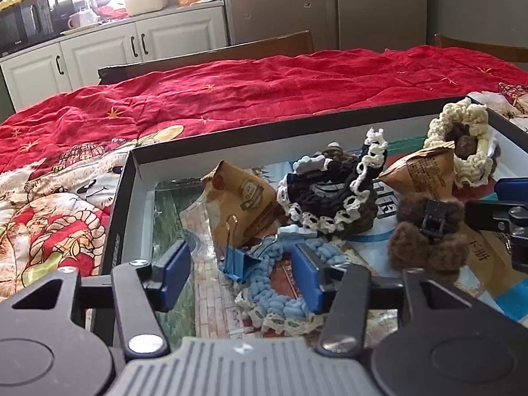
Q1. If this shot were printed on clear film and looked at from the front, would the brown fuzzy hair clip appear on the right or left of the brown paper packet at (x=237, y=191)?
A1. right

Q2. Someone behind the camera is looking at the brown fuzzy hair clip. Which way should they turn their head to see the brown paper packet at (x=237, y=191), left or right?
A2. left

